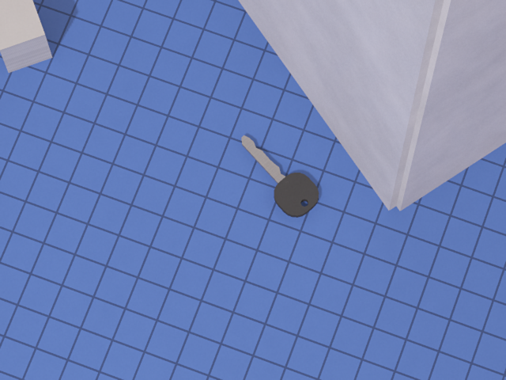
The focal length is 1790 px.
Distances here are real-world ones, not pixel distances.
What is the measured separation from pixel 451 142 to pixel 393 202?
66 millimetres

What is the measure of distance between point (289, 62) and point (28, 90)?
0.143 meters

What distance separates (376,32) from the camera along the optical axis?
0.780m

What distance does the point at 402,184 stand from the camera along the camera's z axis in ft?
2.999

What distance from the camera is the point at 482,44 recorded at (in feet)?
2.507

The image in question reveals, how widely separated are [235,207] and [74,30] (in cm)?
13.5

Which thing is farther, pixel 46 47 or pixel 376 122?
pixel 46 47

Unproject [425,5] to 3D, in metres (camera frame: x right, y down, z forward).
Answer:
(0.067, -0.072, 0.696)

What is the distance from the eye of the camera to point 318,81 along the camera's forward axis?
928 mm

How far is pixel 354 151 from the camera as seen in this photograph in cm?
94.5

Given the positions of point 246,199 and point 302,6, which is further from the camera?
point 246,199

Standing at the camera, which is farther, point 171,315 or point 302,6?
point 171,315

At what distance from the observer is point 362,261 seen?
944 millimetres

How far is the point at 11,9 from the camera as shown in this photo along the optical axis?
0.952m

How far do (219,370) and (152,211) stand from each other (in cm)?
9.3

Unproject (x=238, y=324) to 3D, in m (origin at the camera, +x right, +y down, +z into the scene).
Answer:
(-0.008, 0.070, 0.935)

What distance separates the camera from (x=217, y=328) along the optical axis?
934mm
